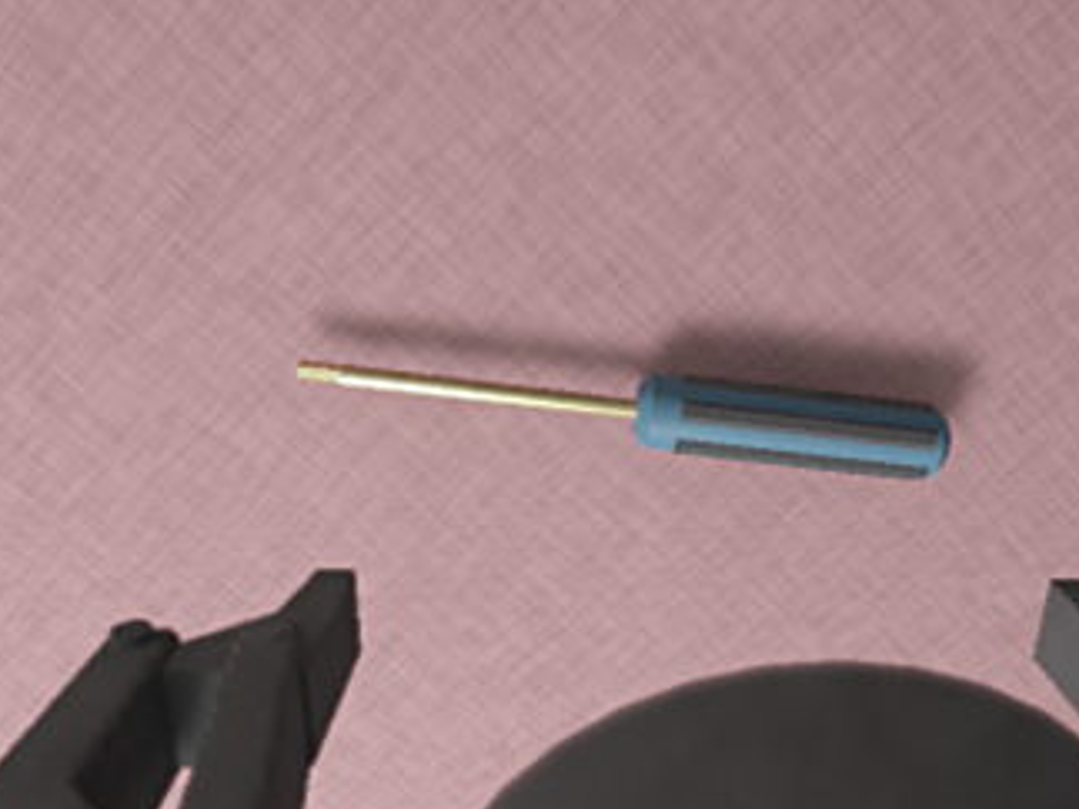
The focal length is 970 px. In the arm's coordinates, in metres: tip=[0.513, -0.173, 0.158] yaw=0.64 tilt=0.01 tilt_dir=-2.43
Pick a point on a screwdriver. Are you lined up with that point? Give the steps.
Screwdriver: at (716, 419)
Where the gripper would land: (658, 413)
Gap right in the image ≈ 0.014 m
Gap up in the image ≈ 0.000 m
Image right, in the arm's axes = (cos(yaw), sin(yaw)) = (cos(0.64), sin(0.64)) = (0.802, 0.597)
Image up, in the arm's axes = (-sin(yaw), cos(yaw)) = (-0.597, 0.802)
Move = gap right × image right + gap up × image up = 0.014 × (0.802, 0.597) + 0.000 × (-0.597, 0.802) = (0.011, 0.008) m
Target = tip + move = (0.513, -0.173) + (0.011, 0.008) = (0.524, -0.165) m
Length of the move = √(0.011² + 0.008²) = 0.014 m
Lined up (within 0.02 m)? 0.014 < 0.02, so yes
